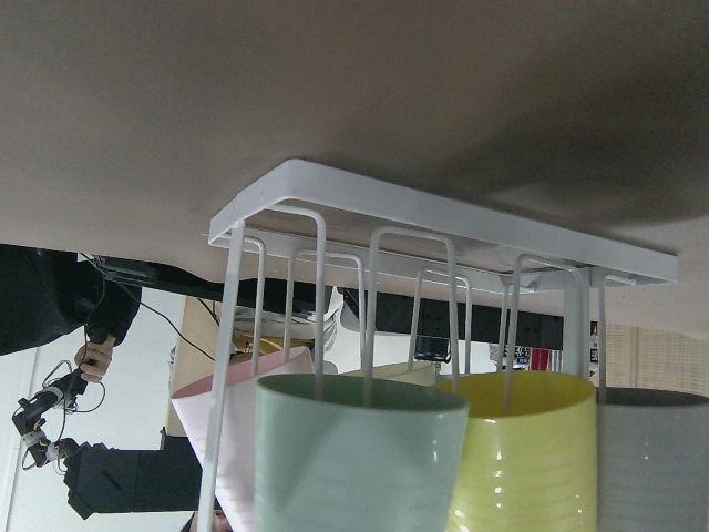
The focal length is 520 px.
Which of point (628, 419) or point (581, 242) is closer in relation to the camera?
point (628, 419)

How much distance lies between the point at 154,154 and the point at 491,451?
167 millimetres

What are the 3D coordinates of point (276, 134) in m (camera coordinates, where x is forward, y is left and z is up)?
(0.162, 0.025, 0.042)

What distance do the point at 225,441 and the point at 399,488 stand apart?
0.394ft

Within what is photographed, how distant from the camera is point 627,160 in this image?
0.157m

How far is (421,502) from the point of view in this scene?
0.154m

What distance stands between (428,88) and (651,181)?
0.096 metres

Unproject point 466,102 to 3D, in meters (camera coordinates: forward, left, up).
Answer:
(0.129, -0.028, 0.042)

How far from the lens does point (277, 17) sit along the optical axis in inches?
3.99

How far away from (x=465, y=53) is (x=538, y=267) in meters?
0.267

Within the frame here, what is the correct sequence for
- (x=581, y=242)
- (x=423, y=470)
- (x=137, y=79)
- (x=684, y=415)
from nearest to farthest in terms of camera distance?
(x=137, y=79), (x=423, y=470), (x=684, y=415), (x=581, y=242)

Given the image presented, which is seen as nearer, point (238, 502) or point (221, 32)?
point (221, 32)

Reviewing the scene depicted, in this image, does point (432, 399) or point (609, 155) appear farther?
point (432, 399)

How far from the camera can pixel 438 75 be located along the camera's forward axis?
118mm

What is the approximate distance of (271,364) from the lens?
12.13 inches

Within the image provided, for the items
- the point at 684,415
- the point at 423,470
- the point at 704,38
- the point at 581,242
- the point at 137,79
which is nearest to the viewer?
the point at 704,38

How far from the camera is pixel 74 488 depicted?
1006 mm

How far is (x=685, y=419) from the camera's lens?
21.8cm

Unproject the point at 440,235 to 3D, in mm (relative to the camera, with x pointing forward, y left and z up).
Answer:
(237, -39, 15)

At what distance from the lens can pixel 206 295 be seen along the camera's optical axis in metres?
0.576

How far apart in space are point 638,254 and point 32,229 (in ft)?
1.346

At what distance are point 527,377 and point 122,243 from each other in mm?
325

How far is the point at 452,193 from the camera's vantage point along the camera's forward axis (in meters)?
0.205
